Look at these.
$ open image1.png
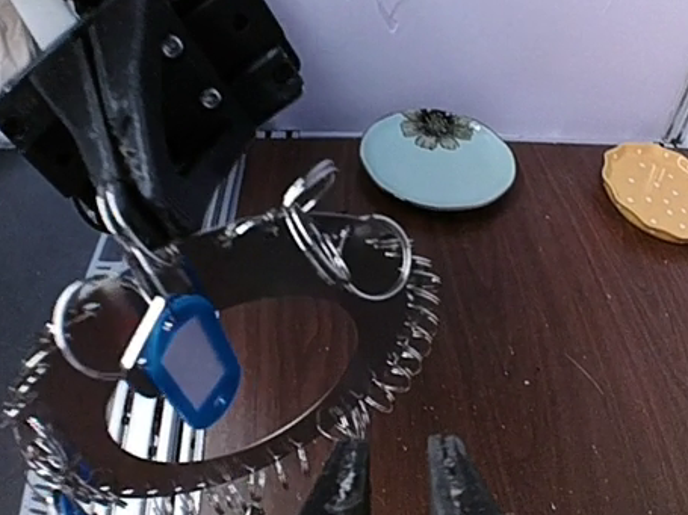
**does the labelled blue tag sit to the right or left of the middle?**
Left

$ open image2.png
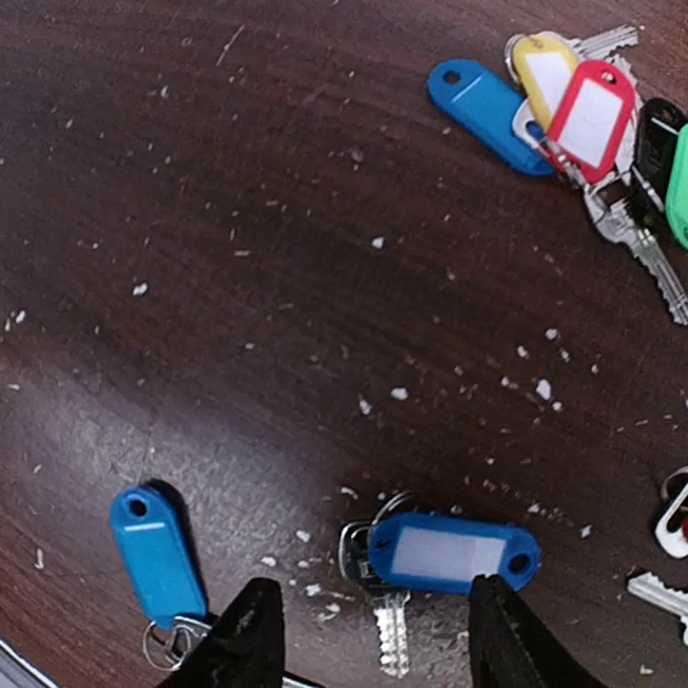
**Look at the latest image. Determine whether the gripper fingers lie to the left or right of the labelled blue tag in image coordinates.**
Left

